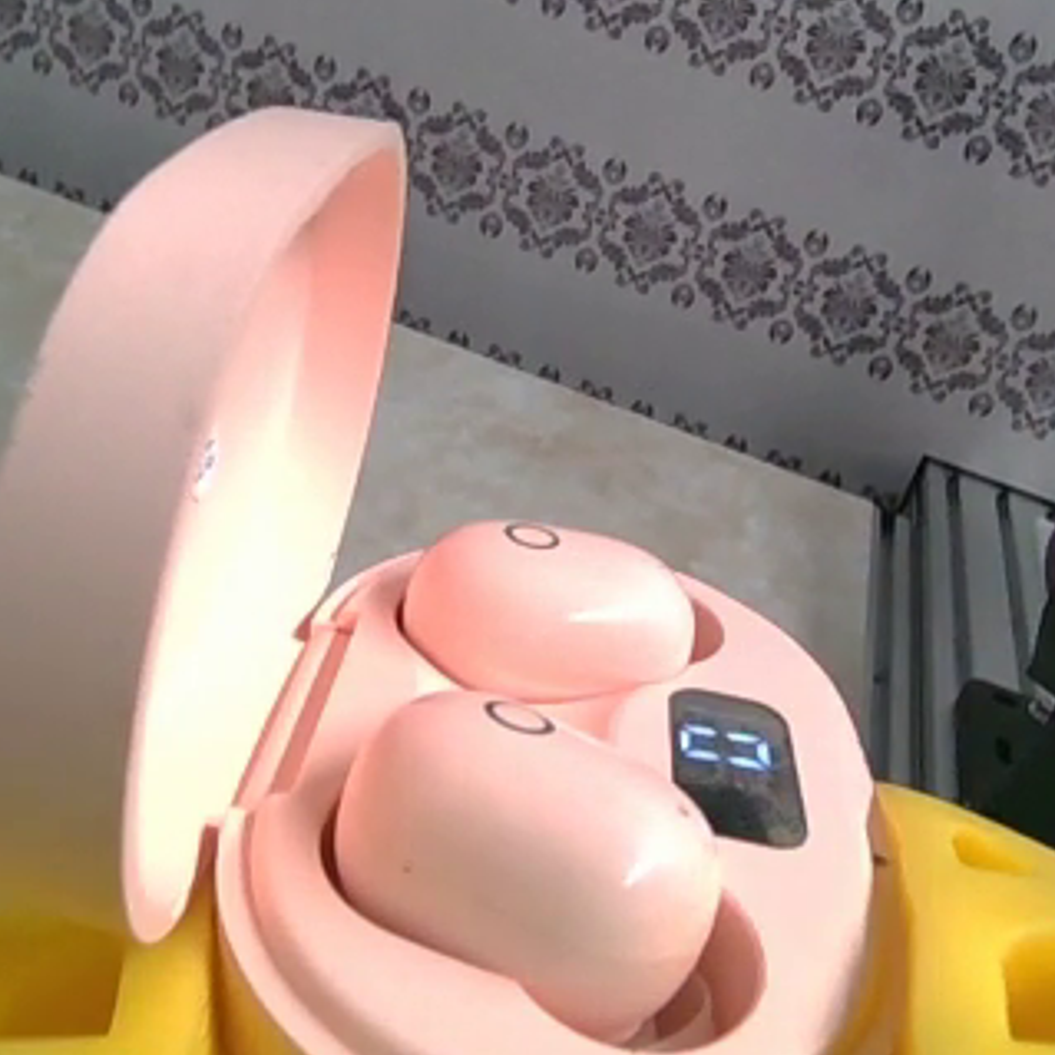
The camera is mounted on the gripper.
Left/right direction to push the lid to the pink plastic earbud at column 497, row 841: right.
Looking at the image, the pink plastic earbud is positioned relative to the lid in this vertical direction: down.
